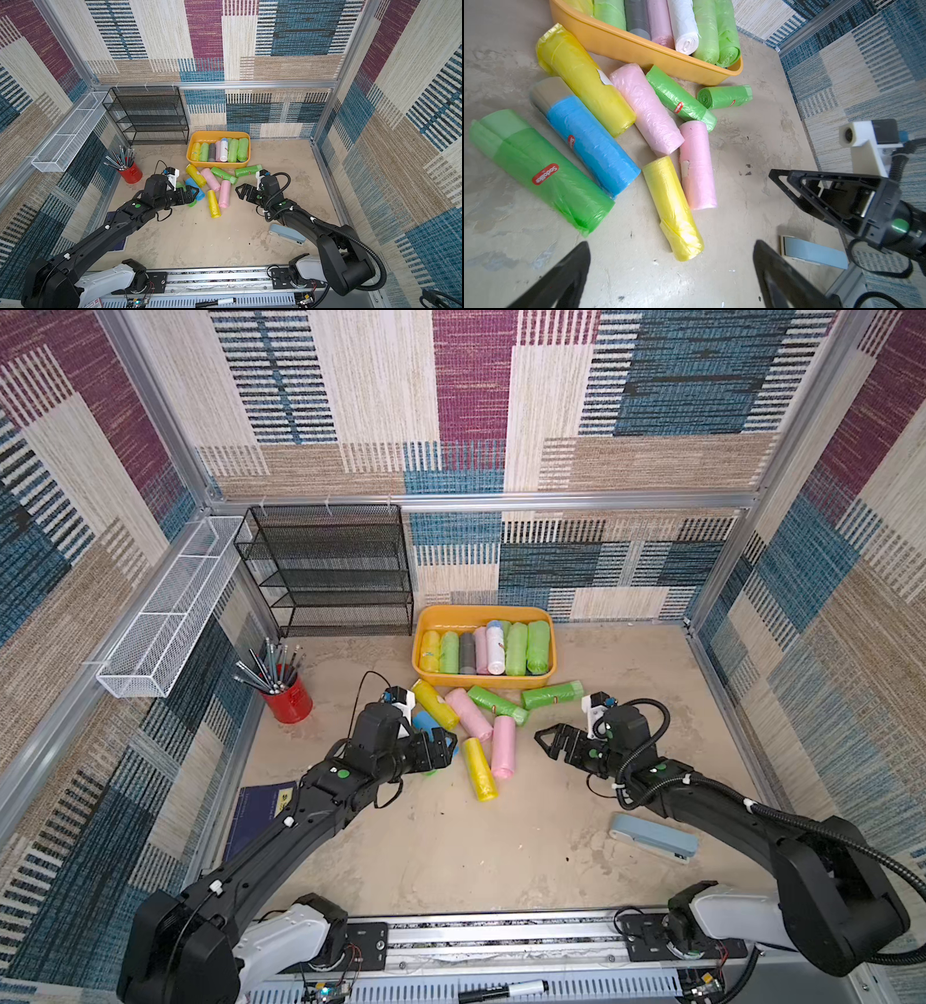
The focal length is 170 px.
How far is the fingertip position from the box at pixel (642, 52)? About 25 centimetres from the box at pixel (642, 52).
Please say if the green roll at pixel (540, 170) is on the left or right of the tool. From what I can see, left.
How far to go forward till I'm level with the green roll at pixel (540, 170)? Around 8 centimetres to go.
